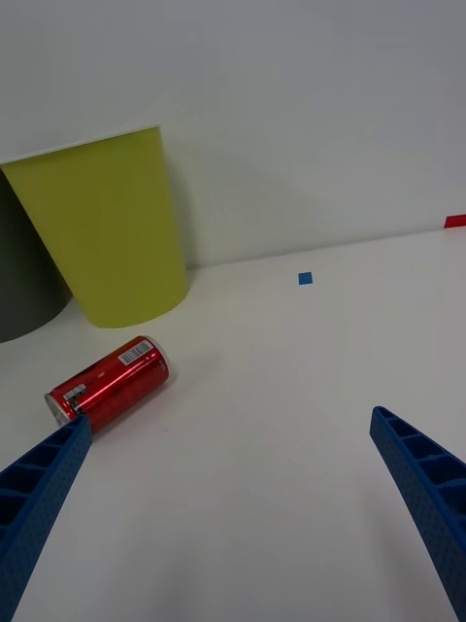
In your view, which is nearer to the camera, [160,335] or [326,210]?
[160,335]

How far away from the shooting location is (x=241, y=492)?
0.260m

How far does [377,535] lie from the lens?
0.217 m

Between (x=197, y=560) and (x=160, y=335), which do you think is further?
(x=160, y=335)

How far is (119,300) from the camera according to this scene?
19.41 inches

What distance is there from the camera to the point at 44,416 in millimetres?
376

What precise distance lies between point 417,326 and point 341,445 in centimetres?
17.6

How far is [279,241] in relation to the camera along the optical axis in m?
0.624

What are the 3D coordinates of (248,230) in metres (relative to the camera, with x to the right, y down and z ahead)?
(0.031, -0.134, 0.620)

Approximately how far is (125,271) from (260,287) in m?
0.185

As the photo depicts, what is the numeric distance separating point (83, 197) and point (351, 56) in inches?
15.36

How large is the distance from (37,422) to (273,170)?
0.455 meters

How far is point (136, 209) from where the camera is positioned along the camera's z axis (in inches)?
17.58

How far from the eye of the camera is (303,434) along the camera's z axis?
293 millimetres

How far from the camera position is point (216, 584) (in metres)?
0.211

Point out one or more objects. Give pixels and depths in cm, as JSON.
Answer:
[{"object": "light green bin", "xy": [112, 228], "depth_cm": 44.2}, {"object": "gray bin", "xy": [23, 282], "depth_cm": 53.7}, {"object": "can", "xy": [108, 381], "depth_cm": 33.1}]

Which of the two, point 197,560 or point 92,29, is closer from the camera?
point 197,560

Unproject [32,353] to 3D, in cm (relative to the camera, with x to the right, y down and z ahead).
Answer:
(-26.1, 5.2, 50.3)
